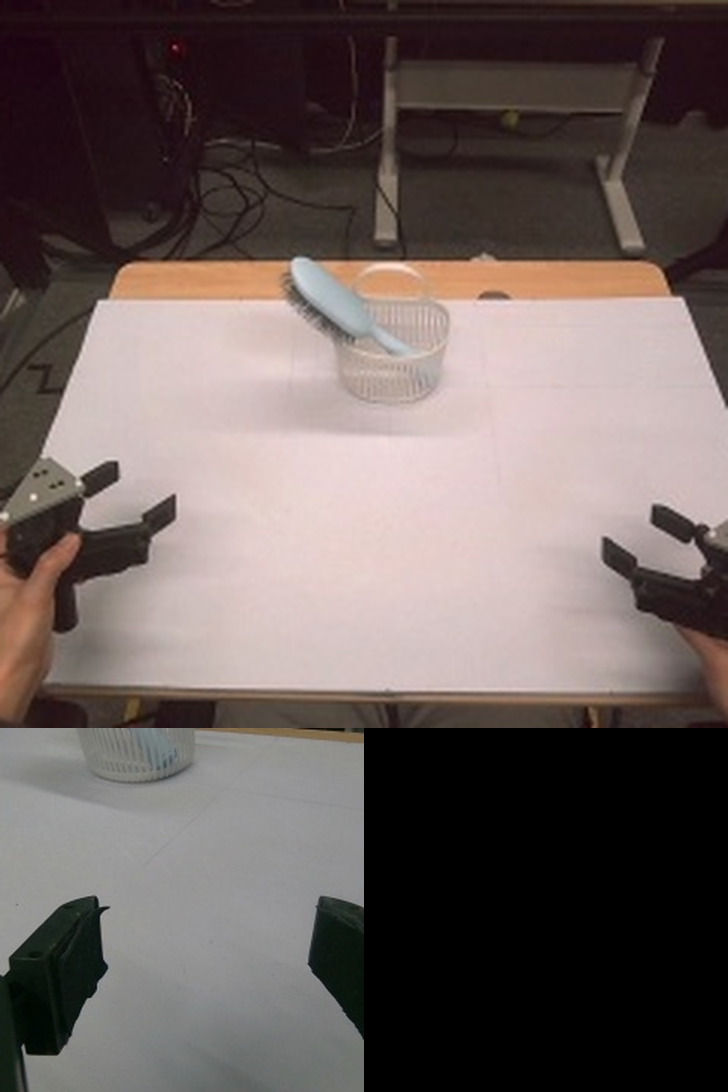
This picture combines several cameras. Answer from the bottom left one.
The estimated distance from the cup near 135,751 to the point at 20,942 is 8 in.
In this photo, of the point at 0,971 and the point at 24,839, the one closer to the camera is the point at 0,971.
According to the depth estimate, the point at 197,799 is 12 in from the camera.
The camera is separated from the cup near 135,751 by 12 in.
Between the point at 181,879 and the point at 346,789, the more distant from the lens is the point at 346,789.
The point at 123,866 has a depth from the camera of 9 in.
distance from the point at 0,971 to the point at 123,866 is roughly 4 in
